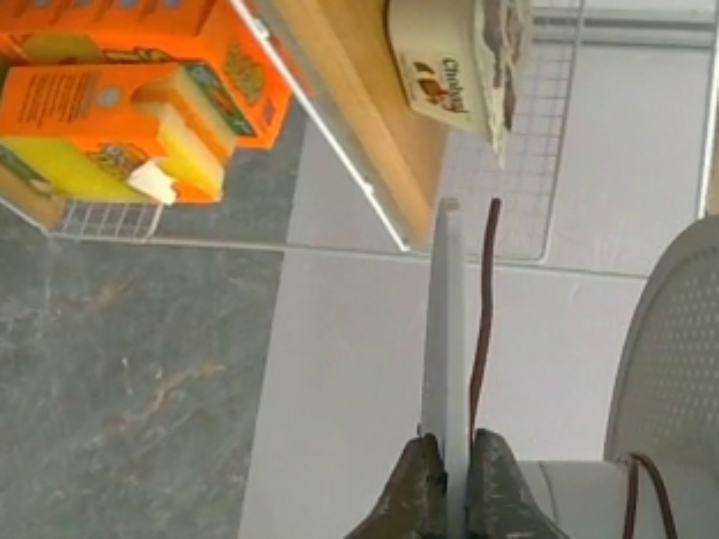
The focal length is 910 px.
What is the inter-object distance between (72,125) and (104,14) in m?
0.060

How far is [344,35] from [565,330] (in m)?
0.538

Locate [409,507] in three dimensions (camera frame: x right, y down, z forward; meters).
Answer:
(0.006, 0.029, 0.110)

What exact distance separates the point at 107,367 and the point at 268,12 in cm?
40.3

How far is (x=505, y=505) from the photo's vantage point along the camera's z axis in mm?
109

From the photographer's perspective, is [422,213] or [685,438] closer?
[685,438]

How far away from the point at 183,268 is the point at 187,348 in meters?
0.069

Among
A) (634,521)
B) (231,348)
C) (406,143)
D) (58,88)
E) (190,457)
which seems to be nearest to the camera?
(634,521)

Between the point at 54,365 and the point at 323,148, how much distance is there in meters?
0.428

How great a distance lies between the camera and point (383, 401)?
0.902 metres

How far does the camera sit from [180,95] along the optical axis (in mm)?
501

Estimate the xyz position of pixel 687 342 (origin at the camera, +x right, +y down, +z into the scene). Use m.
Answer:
(0.079, 0.017, 0.209)

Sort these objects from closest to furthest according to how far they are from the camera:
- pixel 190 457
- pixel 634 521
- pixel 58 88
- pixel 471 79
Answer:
pixel 634 521, pixel 471 79, pixel 58 88, pixel 190 457

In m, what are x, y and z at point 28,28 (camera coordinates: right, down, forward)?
(-0.174, -0.127, 0.517)

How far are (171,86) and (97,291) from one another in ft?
0.717

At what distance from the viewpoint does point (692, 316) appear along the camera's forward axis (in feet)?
0.681

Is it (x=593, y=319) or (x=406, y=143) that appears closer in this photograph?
(x=406, y=143)

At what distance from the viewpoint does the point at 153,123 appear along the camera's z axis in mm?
488

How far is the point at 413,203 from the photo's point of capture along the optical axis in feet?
1.602

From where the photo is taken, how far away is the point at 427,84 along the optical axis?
1.457ft

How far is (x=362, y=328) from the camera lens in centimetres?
92.1

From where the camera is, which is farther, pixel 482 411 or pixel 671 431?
pixel 482 411

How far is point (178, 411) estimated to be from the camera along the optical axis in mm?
772
